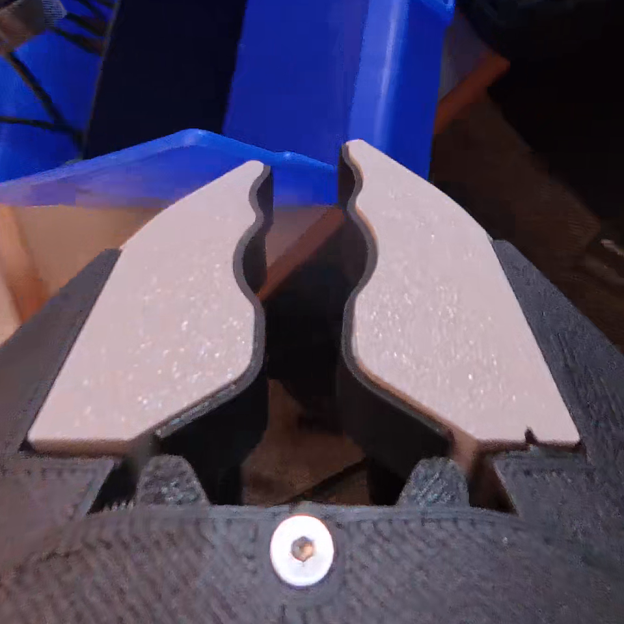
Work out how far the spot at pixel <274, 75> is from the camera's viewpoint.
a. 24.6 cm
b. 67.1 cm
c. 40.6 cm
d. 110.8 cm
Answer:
a
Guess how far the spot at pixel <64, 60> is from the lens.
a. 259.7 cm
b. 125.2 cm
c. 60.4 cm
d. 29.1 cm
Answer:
d
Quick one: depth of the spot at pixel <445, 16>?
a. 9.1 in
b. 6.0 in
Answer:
b
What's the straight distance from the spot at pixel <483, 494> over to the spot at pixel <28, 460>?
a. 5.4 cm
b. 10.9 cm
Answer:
a
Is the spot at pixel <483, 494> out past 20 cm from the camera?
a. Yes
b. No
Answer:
b
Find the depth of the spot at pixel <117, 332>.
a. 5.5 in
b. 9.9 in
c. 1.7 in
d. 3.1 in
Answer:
d
